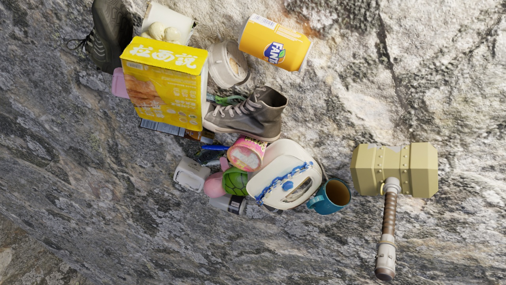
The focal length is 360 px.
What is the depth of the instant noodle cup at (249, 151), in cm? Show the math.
Endpoints: (226, 151), (262, 162)
Physical size ≈ 9.8 cm
Size in pixels = √((262 − 226)² + (162 − 151)²) = 38 px
Distance from the camera = focal length × physical size ÷ size in pixels = 360 × 9.8 ÷ 38 = 92.8 cm
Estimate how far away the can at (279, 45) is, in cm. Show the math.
Endpoints: (241, 29), (306, 57)
Physical size ≈ 14.6 cm
Size in pixels = √((306 − 241)² + (57 − 29)²) = 71 px
Distance from the camera = focal length × physical size ÷ size in pixels = 360 × 14.6 ÷ 71 = 74.0 cm
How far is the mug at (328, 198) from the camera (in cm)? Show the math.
Endpoints: (345, 182), (317, 213)
Physical size ≈ 11.7 cm
Size in pixels = √((345 − 317)² + (213 − 182)²) = 42 px
Distance from the camera = focal length × physical size ÷ size in pixels = 360 × 11.7 ÷ 42 = 100.3 cm
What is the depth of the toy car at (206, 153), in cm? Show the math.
Endpoints: (192, 158), (225, 146)
Physical size ≈ 10.6 cm
Size in pixels = √((225 − 192)² + (158 − 146)²) = 35 px
Distance from the camera = focal length × physical size ÷ size in pixels = 360 × 10.6 ÷ 35 = 109.0 cm
